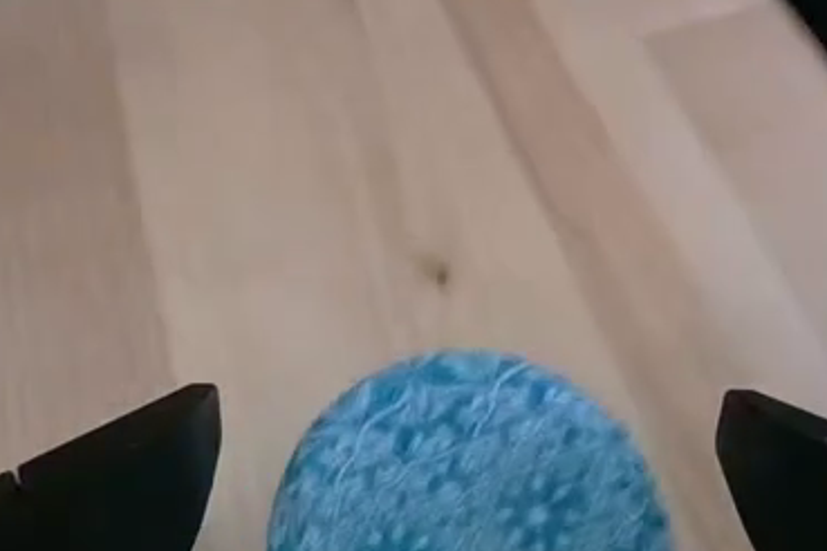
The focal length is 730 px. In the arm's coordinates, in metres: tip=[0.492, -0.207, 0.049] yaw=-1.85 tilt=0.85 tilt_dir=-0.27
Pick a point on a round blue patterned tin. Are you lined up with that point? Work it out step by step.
Round blue patterned tin: at (469, 534)
Going straight down, the gripper lands at: (462, 434)
Offset right in the image ≈ 0.000 m
Offset up in the image ≈ -0.016 m
Image right, in the arm's axes = (cos(yaw), sin(yaw)) = (cos(-1.85), sin(-1.85)) = (-0.276, -0.961)
Image up, in the arm's axes = (-sin(yaw), cos(yaw)) = (0.961, -0.276)
Move = offset right × image right + offset up × image up = 0.000 × (-0.276, -0.961) + (-0.016) × (0.961, -0.276) = (-0.015, 0.004) m
Goal = tip + move = (0.492, -0.207) + (-0.015, 0.004) = (0.477, -0.203) m
Distance to move = √((-0.015)² + 0.004²) = 0.016 m
Lined up (within 0.02 m)? 0.016 < 0.02, so yes
